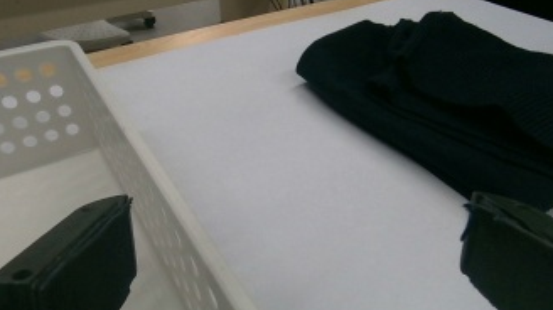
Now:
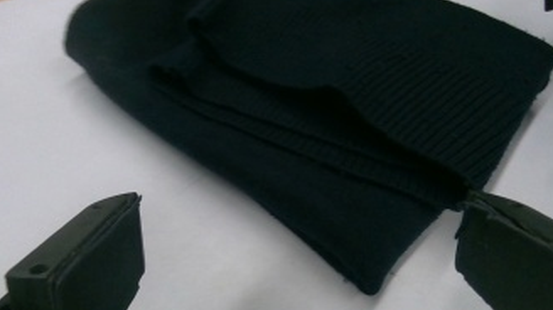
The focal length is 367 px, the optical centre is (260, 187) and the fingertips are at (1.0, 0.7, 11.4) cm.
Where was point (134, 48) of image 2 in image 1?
[342, 71]
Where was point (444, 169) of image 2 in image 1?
out of view
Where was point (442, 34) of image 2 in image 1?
out of view
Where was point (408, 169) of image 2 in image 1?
[549, 163]
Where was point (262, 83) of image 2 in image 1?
[436, 102]
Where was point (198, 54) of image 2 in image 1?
[395, 78]
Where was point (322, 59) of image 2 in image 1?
[483, 91]
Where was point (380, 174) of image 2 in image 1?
[526, 164]
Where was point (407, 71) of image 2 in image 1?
[548, 103]
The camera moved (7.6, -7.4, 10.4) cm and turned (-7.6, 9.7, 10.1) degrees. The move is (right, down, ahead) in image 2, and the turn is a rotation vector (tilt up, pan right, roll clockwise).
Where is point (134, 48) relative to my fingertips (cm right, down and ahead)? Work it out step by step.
In image 1: (342, 71)
Lens distortion: small
Without the rotation = (342, 71) rotated by (7.6, -9.7, -10.1) degrees = (255, 10)
Parallax in x = 255 - 134 = 121 px
Pixels from centre = 255 - 260 = -5 px
Depth = (focal length * move right - pixels from centre * move ahead) / parallax = (367 * 7.6 - (-5) * 10.4) / 121 = (2789.2 - (-52)) / 121 = 2841.2 / 121 = 23.5 cm
Right of the camera = (x - centre x) * depth / focal length = (134 - 260) * 23.5 / 367 = -8.1 cm
Down from the camera = (y - centre y) * depth / focal length = (48 - 187) * 23.5 / 367 = -8.9 cm
Offset = (right, down, depth) - fingertips = (-8.1, -8.9, 23.5) - (1.0, 0.7, 11.4) = (-9.1, -9.6, 12.1) cm
Between the fingers? no
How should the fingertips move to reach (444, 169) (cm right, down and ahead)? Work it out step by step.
In image 1: out of view, so can't triangulate
Depth by eye ~ 16.3 cm
Right of the camera = (x - centre x) * depth / focal length = (444 - 260) * 16.3 / 367 = 8.2 cm
Down from the camera = (y - centre y) * depth / focal length = (169 - 187) * 16.3 / 367 = -0.8 cm
Offset = (right, down, depth) - fingertips = (8.2, -0.8, 16.3) - (1.0, 0.7, 11.4) = (7.2, -1.5, 4.9) cm
Between the fingers? no
